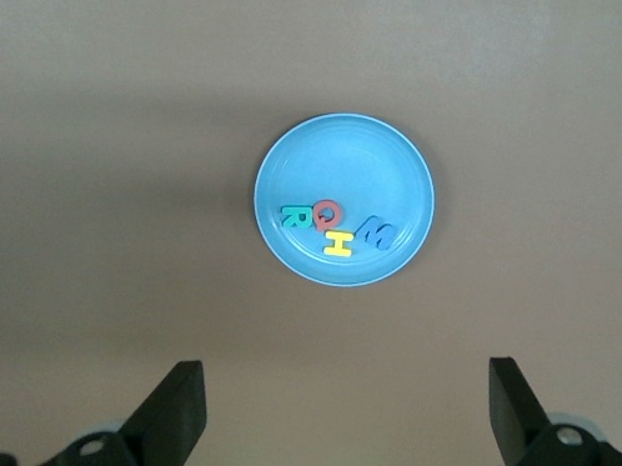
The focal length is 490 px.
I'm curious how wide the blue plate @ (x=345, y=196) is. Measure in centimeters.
19.7 cm
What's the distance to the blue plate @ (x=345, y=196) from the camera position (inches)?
21.7 in
